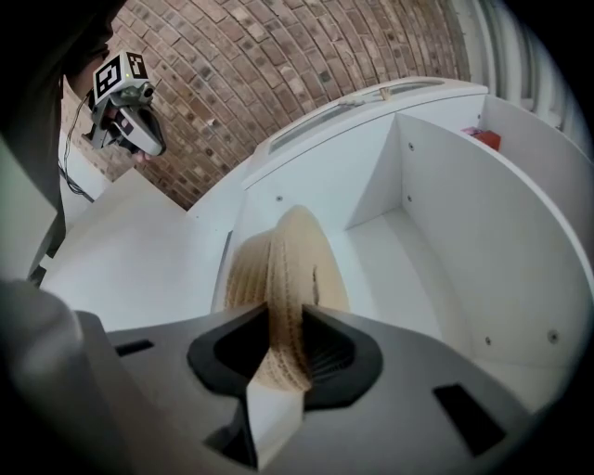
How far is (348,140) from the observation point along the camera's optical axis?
0.663 feet

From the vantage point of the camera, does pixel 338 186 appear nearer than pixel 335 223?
Yes

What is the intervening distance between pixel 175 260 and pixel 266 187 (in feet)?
1.84

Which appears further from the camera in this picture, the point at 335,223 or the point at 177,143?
the point at 177,143

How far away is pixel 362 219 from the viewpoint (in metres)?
0.35

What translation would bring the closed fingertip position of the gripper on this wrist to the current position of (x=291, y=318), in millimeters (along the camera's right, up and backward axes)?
(7, -8, 12)

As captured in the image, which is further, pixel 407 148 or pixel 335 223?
pixel 335 223

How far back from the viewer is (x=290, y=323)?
0.310 ft

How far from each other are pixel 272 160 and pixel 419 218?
1.099ft

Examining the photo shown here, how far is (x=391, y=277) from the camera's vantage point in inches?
10.11

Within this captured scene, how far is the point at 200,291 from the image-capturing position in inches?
22.09

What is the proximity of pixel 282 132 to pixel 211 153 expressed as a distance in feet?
1.29

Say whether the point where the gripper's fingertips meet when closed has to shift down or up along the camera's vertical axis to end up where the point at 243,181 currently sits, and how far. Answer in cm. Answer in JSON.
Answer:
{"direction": "up", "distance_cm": 15.7}

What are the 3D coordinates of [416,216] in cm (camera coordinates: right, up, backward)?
(28.6, 4.5, -25.9)

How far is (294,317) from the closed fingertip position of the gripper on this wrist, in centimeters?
1.6

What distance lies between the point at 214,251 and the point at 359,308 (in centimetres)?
72.3

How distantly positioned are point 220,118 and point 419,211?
74.2 cm

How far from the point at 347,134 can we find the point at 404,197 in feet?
0.70

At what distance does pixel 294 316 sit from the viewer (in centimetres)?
9.5

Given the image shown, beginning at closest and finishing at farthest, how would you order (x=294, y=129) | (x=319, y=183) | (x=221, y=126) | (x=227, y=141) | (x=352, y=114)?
(x=352, y=114) < (x=319, y=183) < (x=294, y=129) < (x=221, y=126) < (x=227, y=141)

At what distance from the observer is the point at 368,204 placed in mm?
313

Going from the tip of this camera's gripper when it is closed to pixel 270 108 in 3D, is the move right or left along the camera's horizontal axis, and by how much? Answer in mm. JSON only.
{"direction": "left", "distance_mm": 78}

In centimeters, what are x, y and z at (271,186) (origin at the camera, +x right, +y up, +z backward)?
(-4.1, 9.9, -26.4)

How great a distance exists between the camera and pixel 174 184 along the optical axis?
0.62 m

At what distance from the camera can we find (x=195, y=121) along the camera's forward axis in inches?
16.56

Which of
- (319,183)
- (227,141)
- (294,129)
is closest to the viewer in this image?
(319,183)

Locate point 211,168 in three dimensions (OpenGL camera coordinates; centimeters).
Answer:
(-40.3, 33.9, -60.1)
